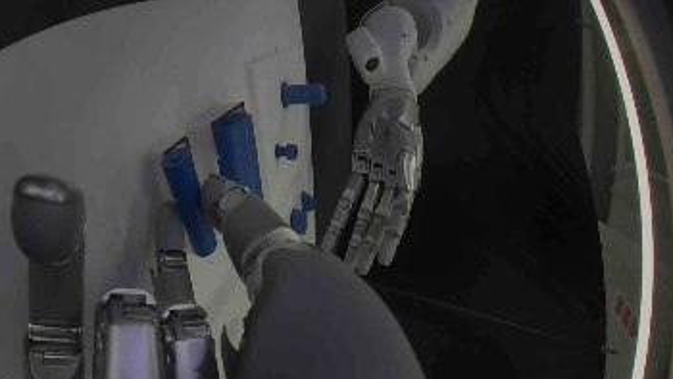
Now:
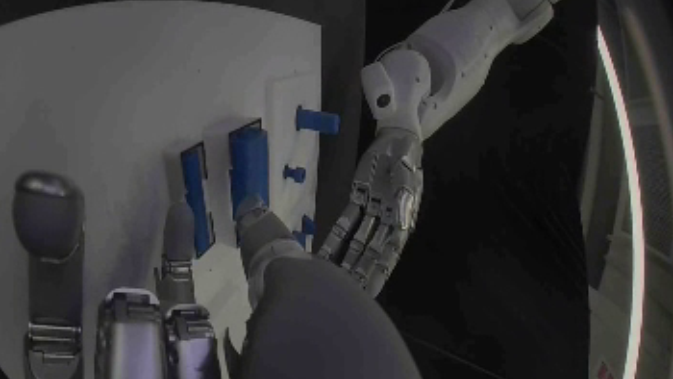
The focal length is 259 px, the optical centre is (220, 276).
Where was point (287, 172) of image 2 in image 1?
[279, 151]
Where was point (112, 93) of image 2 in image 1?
[90, 104]
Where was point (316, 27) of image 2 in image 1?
[292, 1]
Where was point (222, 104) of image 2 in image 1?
[203, 95]
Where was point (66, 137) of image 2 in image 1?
[50, 155]
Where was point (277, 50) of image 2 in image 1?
[255, 31]
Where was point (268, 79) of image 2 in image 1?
[248, 62]
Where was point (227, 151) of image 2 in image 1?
[212, 140]
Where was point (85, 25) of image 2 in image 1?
[56, 44]
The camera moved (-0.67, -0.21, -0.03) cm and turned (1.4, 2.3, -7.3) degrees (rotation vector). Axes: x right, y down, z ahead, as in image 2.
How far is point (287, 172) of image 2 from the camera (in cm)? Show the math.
Same point in image 1: (279, 151)
Lens distortion: too large to triangulate
Depth ~ 24.5 cm
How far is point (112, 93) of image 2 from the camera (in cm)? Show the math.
Same point in image 1: (90, 104)
Lens distortion: too large to triangulate
Depth ~ 10.3 cm
